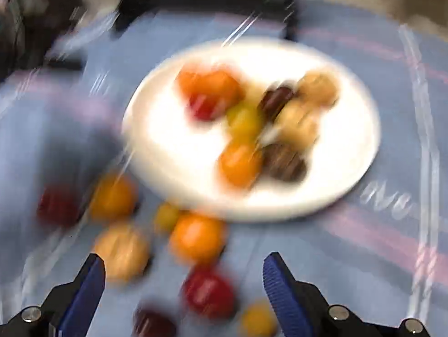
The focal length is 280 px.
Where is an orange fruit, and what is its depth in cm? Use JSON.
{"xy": [198, 237], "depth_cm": 19.6}
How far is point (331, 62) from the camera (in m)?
0.337
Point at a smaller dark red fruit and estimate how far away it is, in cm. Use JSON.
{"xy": [208, 294], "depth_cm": 16.8}
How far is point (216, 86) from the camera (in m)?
0.247
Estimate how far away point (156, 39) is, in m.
0.446
